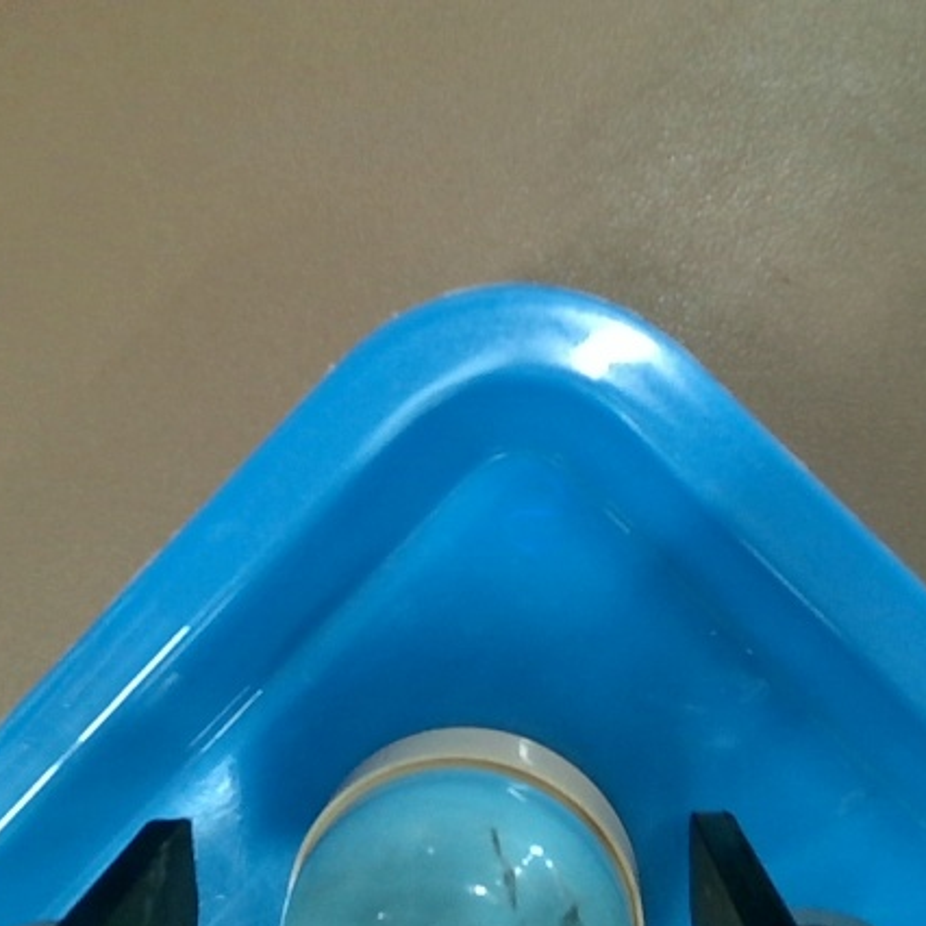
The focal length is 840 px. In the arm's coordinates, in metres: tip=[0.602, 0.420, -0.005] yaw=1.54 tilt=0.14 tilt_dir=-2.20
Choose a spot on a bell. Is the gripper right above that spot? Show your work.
Bell: at (461, 870)
Spot straight below the gripper: (442, 831)
Offset right in the image ≈ 0.010 m
Offset up in the image ≈ 0.008 m (measured in the arm's xy plane; from this camera angle, the point appears below the landing spot)
Image right, in the arm's axes = (cos(yaw), sin(yaw)) = (cos(1.54), sin(1.54)) = (0.031, 1.000)
Image up, in the arm's axes = (-sin(yaw), cos(yaw)) = (-1.000, 0.031)
Move = offset right × image right + offset up × image up = 0.010 × (0.031, 1.000) + 0.008 × (-1.000, 0.031) = (-0.008, 0.010) m
Goal = tip + move = (0.602, 0.420) + (-0.008, 0.010) = (0.594, 0.430) m
Length of the move = √((-0.008)² + 0.010²) = 0.013 m
Lined up (within 0.02 m)? 0.013 < 0.02, so yes
